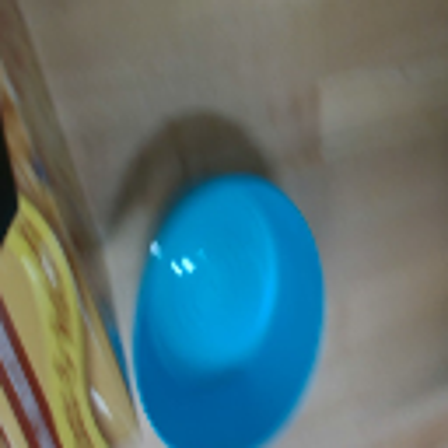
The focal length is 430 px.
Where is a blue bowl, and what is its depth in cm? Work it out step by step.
Location: (229, 316)
Opposite edges: (138, 311), (320, 311)
Span in pixels = 320 − 138 = 182 px
Physical span ≈ 10.3 cm
Depth = focal length × physical span ÷ span in pixels = 430 × 10.3 ÷ 182 = 24.3 cm
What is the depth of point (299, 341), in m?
0.25
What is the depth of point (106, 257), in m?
0.22
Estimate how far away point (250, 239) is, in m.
0.25
